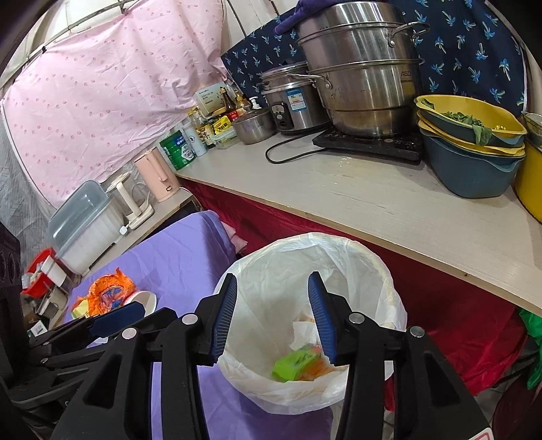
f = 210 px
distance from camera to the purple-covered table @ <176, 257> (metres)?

That's 0.471 metres.

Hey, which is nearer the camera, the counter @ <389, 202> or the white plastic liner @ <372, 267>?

It looks like the white plastic liner is nearer.

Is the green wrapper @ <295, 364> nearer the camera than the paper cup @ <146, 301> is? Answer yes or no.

Yes.

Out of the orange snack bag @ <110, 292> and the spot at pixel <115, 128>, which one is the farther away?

I'd go with the spot at pixel <115, 128>.

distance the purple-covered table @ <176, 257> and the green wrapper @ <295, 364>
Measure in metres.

Approximately 0.359 metres.

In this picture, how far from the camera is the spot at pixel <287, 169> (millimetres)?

About 520 millimetres.

